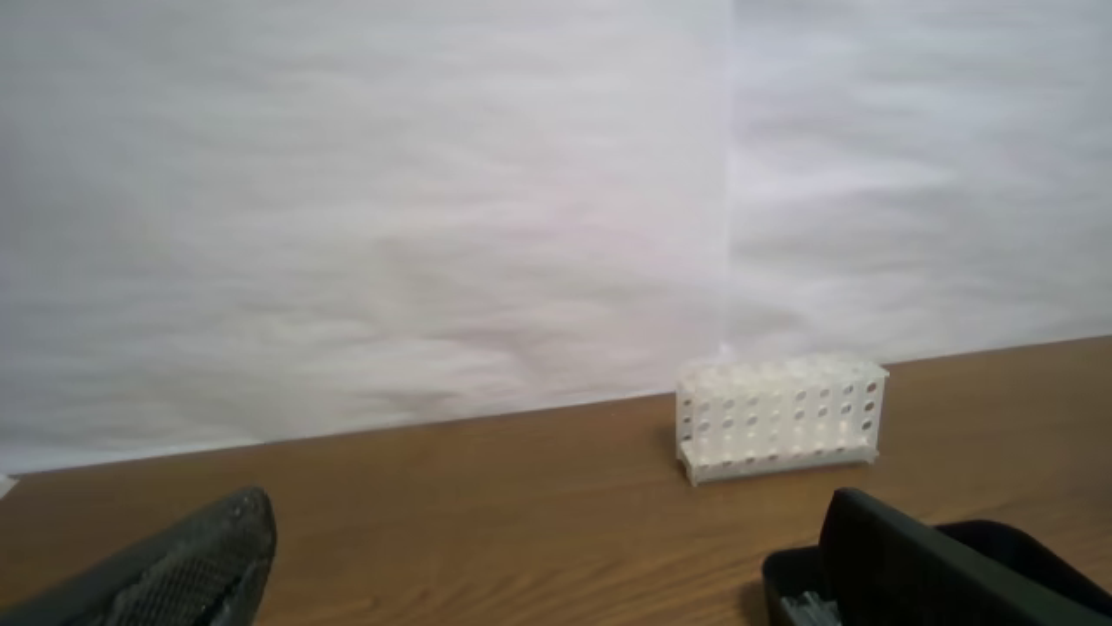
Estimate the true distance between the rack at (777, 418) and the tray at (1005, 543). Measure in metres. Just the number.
0.177
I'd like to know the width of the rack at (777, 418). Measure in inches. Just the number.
3.9
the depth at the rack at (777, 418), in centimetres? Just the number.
50.9
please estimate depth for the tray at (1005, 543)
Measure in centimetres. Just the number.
37.3
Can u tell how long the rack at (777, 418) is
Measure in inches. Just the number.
7.5
